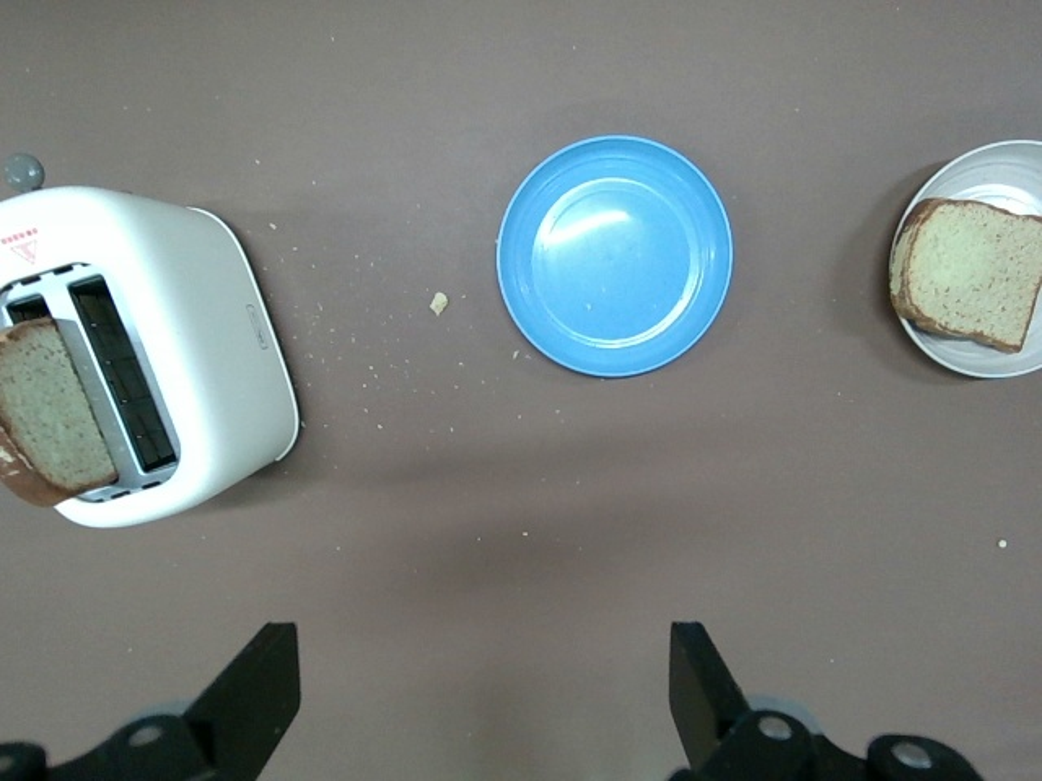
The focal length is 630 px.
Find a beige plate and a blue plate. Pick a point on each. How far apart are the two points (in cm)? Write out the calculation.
Beige plate: at (979, 171), depth ≈ 52.9 cm
Blue plate: at (616, 256), depth ≈ 54.1 cm
Gap across the image ≈ 31.5 cm
Depth gap = 54.1 - 52.9 = 1.2 cm
Distance = √(gap across the image² + depth gap²) = √(31.5² + 1.2²) = 31.5 cm
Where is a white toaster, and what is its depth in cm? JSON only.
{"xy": [179, 350], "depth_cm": 40.5}
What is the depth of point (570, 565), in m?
0.593
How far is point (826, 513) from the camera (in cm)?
58.6
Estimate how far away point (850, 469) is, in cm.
58.0
